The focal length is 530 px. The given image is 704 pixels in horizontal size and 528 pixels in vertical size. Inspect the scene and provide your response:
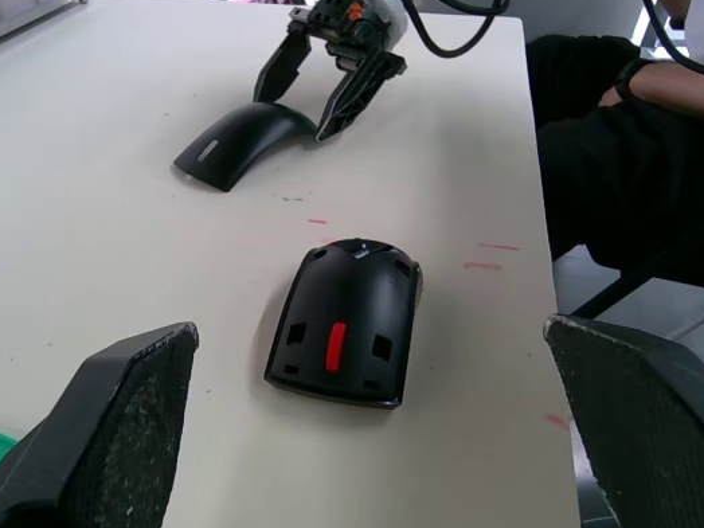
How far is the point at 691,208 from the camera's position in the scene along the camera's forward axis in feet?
2.745

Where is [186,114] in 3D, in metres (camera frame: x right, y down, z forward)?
(-0.142, -0.128, 0.447)

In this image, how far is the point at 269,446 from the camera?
0.200m

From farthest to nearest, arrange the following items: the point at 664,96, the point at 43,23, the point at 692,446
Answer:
the point at 664,96
the point at 43,23
the point at 692,446

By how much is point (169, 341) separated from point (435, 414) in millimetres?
150

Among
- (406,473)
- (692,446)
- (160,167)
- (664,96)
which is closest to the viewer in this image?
(692,446)

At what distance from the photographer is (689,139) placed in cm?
81.2

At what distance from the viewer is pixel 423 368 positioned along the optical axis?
232 millimetres

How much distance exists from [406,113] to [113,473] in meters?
0.413

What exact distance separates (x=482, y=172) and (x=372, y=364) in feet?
0.668

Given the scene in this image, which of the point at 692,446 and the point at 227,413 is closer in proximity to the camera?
the point at 692,446

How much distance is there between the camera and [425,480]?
7.49 inches

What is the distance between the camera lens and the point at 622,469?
0.264ft

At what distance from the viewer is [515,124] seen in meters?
0.423

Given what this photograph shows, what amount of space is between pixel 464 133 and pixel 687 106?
2.008ft

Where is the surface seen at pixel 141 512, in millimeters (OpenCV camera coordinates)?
(-30, 35, 71)

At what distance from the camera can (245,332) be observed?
0.817 feet

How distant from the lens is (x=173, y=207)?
335 mm

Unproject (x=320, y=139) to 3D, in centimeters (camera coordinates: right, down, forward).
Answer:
(-2.3, -9.1, 38.7)

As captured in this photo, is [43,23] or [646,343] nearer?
[646,343]

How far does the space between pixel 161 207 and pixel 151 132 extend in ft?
0.387

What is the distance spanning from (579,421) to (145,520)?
0.246 ft

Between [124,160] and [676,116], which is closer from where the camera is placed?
[124,160]
